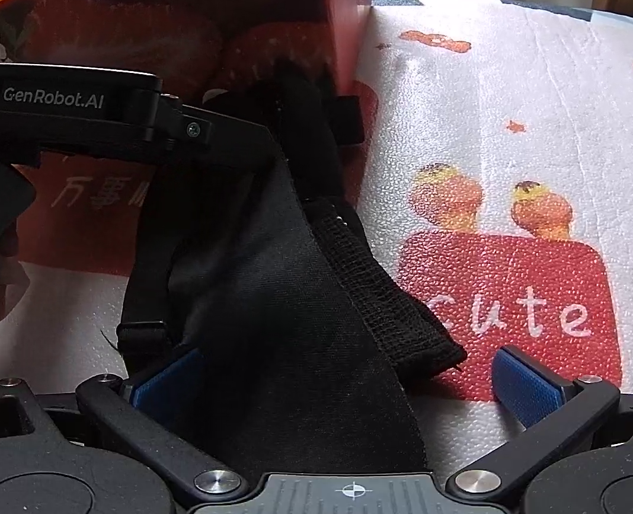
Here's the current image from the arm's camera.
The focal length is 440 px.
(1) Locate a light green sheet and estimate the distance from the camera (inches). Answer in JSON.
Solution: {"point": null, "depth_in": null}
(2) Do you have the tabletop in sight? Answer in JSON.
Solution: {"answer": true}
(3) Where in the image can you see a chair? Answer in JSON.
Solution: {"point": null}
